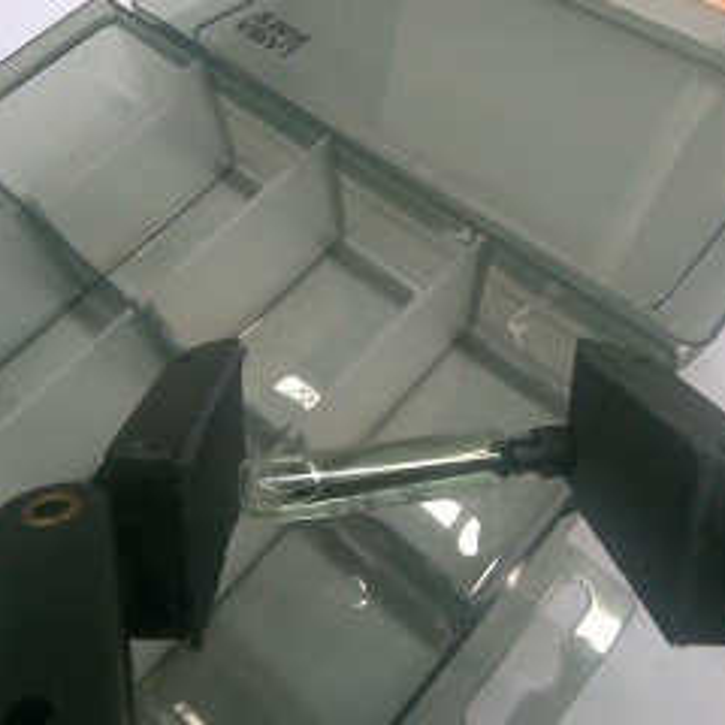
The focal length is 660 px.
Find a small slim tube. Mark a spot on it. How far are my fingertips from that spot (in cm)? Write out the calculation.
Where the fingertips would meet: pixel (398, 400), depth ≈ 11.2 cm
Small slim tube: pixel (336, 481), depth ≈ 8.3 cm
Forward = object depth - fingertip depth = 8.3 - 11.2 = -2.9 cm
Right of the fingertips ≈ -1.0 cm
Down from the fingertips ≈ 0.9 cm
Straight-line distance = √(forward² + right² + down²) = √((-2.9)² + (-1.0)² + 0.9²) = 3.2 cm
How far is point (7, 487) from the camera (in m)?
0.150
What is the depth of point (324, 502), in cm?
8.4
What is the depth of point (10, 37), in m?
0.259
